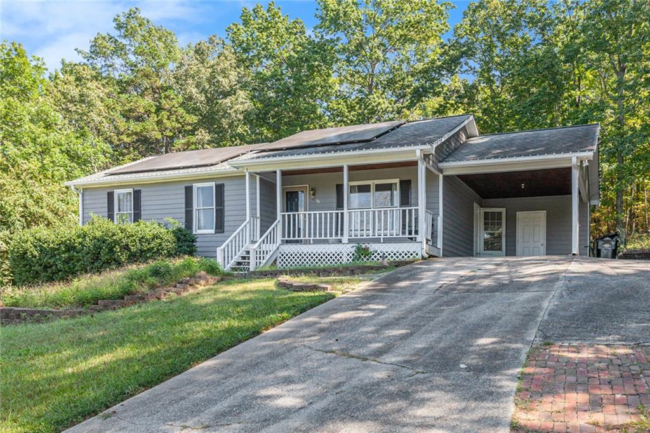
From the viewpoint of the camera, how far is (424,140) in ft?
41.9

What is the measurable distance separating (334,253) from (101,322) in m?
6.31

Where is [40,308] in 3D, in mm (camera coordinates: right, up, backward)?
(-5427, -1761, -10320)

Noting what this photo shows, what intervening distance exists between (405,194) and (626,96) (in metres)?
12.1

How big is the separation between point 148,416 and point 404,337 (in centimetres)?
292

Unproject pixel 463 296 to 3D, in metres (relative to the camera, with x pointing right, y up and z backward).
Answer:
(2.11, -1.21, -8.23)

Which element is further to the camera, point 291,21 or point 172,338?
point 291,21

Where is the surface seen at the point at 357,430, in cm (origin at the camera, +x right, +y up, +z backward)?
(24, -159, -401)

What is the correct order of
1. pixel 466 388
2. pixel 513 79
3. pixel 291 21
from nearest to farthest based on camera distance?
pixel 466 388 < pixel 513 79 < pixel 291 21

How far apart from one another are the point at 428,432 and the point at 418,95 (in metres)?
24.1

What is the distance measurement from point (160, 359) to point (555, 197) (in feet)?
49.4

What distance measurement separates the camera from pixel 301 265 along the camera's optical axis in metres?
14.0

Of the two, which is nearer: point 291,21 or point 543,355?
point 543,355

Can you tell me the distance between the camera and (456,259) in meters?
12.5

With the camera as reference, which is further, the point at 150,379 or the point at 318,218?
the point at 318,218

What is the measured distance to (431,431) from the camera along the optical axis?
3.89 meters

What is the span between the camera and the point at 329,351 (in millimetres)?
5945

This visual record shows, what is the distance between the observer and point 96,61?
33.4 m

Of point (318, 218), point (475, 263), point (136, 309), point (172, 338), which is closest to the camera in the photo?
point (172, 338)

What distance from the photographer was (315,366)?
5.50 meters

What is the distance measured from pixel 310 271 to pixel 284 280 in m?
1.53

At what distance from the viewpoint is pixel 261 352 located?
241 inches

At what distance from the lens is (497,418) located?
3980 mm
